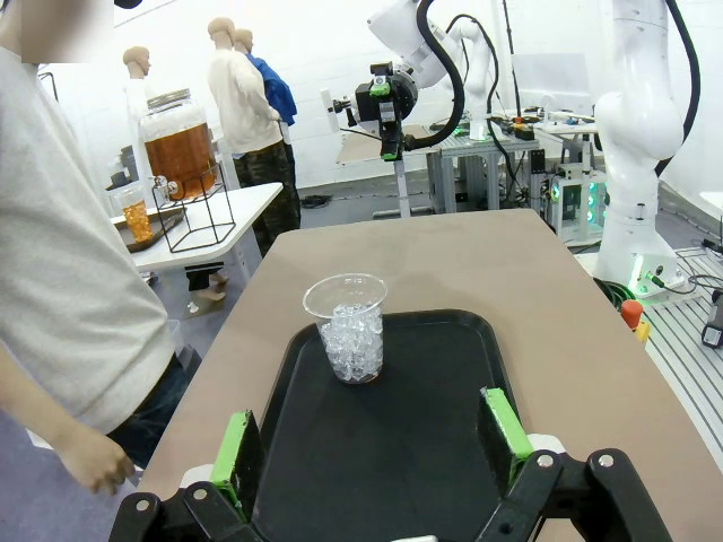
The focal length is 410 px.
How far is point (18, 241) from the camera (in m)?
0.368
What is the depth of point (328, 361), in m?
0.512
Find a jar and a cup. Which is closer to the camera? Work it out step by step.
Jar: pixel (182, 146), depth: about 82.0 cm
Cup: pixel (348, 329), depth: about 42.8 cm
Compare the depths: 42.8 < 82.0
Closer: cup
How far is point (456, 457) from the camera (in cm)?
35.4
